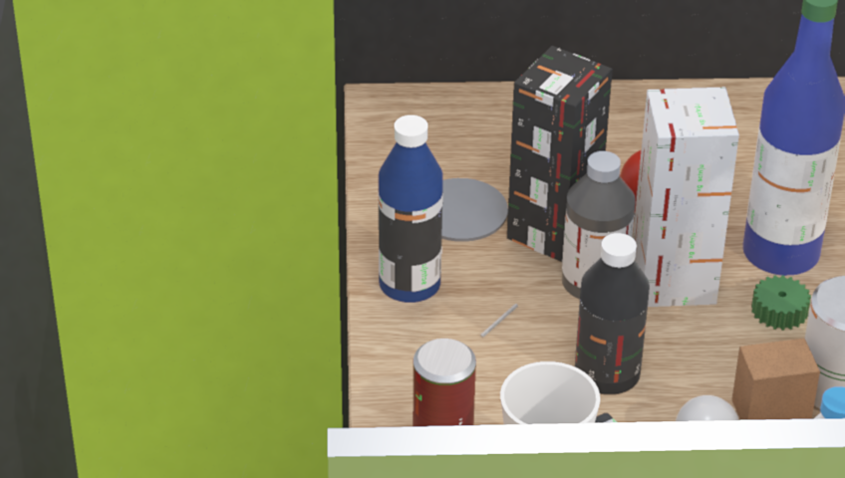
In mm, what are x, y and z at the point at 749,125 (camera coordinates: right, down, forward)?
(343, -119, 2310)

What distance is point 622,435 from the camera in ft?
3.832

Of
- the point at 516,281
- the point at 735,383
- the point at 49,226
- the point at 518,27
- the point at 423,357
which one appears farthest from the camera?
the point at 49,226

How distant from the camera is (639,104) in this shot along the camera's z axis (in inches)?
91.98

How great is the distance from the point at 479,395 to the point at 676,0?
0.534 m

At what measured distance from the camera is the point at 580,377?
187.9 cm

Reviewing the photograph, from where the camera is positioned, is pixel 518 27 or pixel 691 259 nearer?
pixel 691 259

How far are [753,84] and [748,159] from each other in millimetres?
130

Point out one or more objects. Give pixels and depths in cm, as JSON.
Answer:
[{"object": "bottle", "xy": [410, 216], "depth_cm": 202.8}]

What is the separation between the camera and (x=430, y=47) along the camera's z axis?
2.330 metres

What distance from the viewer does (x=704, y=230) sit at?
2.038m

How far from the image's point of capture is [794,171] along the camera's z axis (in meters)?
2.049

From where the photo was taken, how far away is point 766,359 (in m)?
1.947

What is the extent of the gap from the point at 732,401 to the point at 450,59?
1.776 ft

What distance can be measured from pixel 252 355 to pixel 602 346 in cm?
125.6

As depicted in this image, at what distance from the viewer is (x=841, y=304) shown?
1.942 m

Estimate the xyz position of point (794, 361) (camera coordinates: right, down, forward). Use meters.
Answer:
(0.329, 0.109, 1.945)

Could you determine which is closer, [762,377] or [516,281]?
[762,377]
